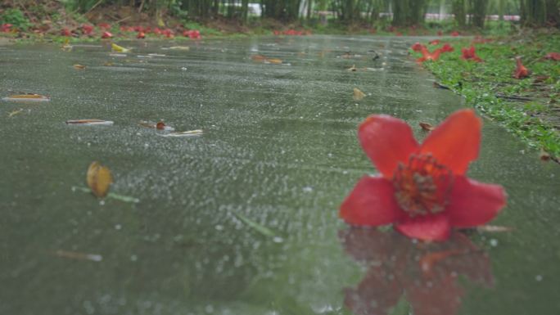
| line length the flower petal at (386, 142) to the red kapok flower at (422, 178) | 1.5 inches |
| distance from camera to the red kapok flower at (422, 178) | 23.3 inches |
| range to the flower petal at (386, 142) | 24.2 inches |
| estimated 3D distance, the point at (410, 159) to the point at (317, 265) | 4.0 inches |
| lens-to-point at (317, 265) distance | 21.6 inches |
| depth reading for the point at (368, 192) | 23.4 inches |
| camera-to-point at (409, 177) distance | 23.5 inches |
| the point at (409, 177)–the point at (368, 192) distance | 1.1 inches |
